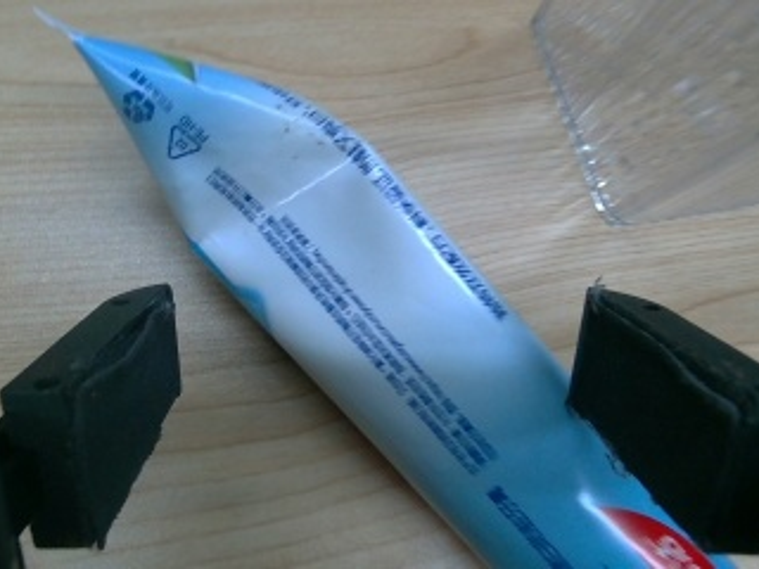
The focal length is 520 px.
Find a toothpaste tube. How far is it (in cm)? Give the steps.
Position in the image: (307, 226)
Endpoints: (305, 365), (447, 237)
Size in the image = √((447 − 305)² + (365 − 237)²) = 191 px
Physical size ≈ 4.1 cm
Distance from the camera = focal length × physical size ÷ size in the image = 520 × 4.1 ÷ 191 = 11.2 cm
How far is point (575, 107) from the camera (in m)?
0.161
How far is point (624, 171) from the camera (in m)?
0.148
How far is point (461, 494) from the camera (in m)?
0.103
